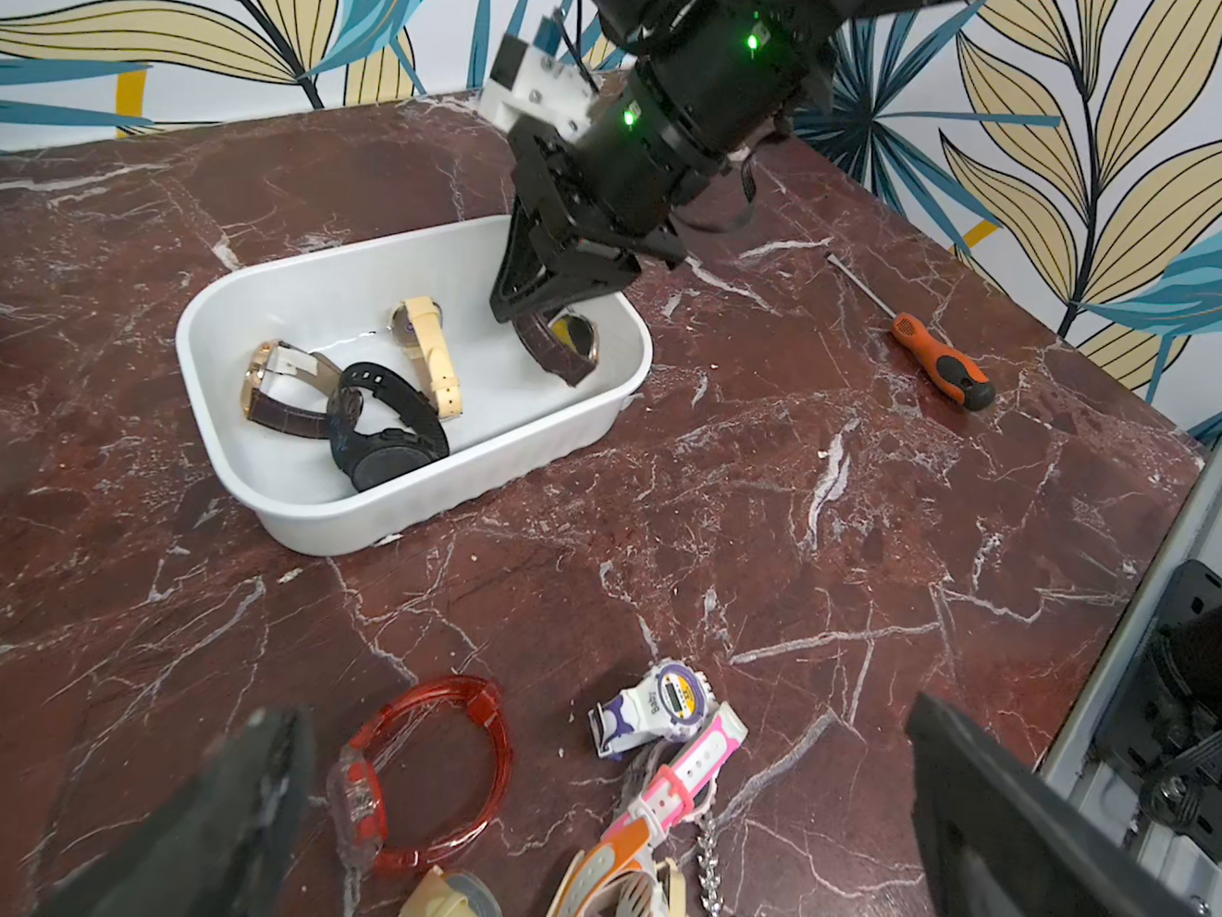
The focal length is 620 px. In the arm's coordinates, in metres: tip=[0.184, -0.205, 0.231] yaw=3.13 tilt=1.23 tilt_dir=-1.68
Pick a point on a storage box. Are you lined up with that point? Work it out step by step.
Storage box: pixel (322, 302)
Spot straight below the gripper: (475, 893)
Offset right in the picture ≈ -0.136 m
Offset up in the picture ≈ 0.271 m
Picture right, in the arm's axes = (cos(yaw), sin(yaw)) = (cos(3.13), sin(3.13)) = (-1.000, 0.012)
Picture up, in the arm's axes = (-sin(yaw), cos(yaw)) = (-0.012, -1.000)
Move = offset right × picture right + offset up × picture up = -0.136 × (-1.000, 0.012) + 0.271 × (-0.012, -1.000) = (0.133, -0.273) m
Target = tip + move = (0.184, -0.205) + (0.133, -0.273) = (0.317, -0.478) m
Length of the move = √(0.133² + (-0.273)²) = 0.304 m
Lined up (within 0.02 m)? 0.304 ≥ 0.02, so no
